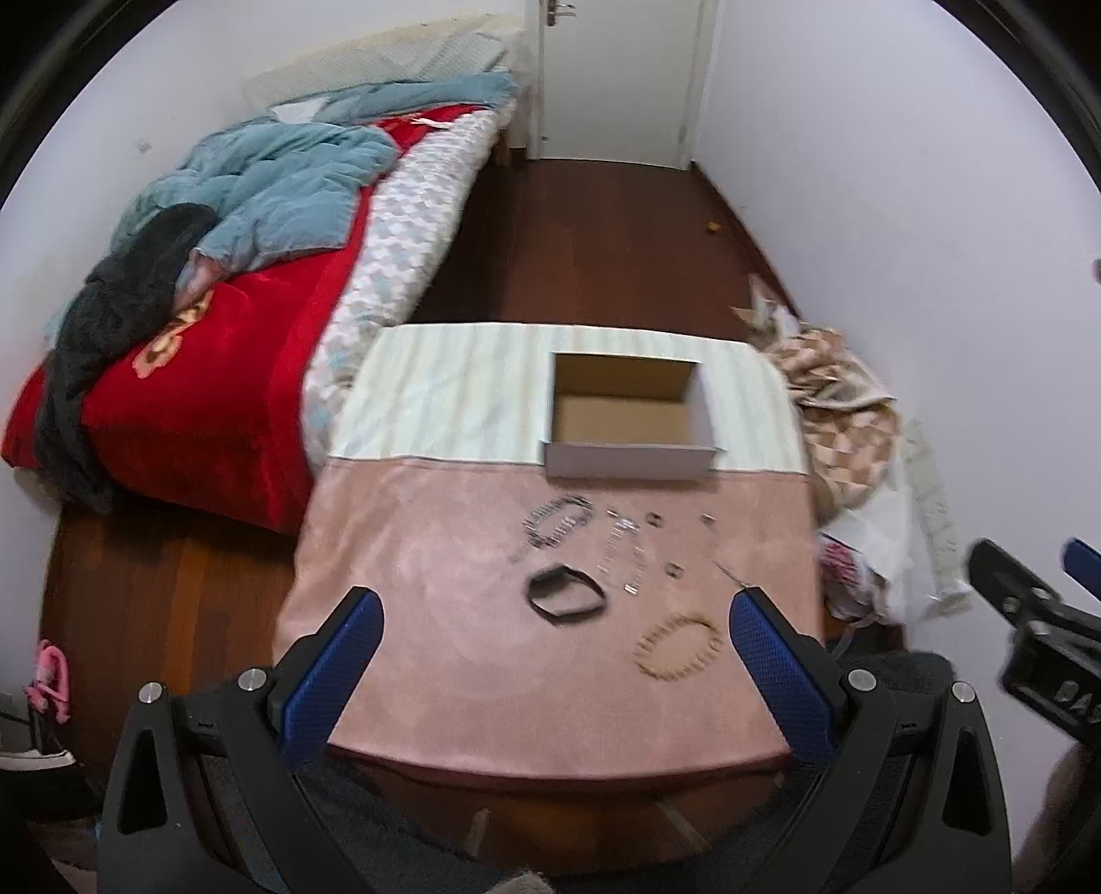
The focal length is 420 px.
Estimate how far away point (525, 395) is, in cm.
50.1
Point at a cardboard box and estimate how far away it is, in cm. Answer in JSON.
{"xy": [625, 417], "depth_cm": 48.9}
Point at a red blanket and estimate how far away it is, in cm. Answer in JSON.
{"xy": [193, 420], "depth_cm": 45.1}
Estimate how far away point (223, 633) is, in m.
0.699
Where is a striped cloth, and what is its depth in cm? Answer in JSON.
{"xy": [464, 393], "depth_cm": 50.1}
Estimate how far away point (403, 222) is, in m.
0.687
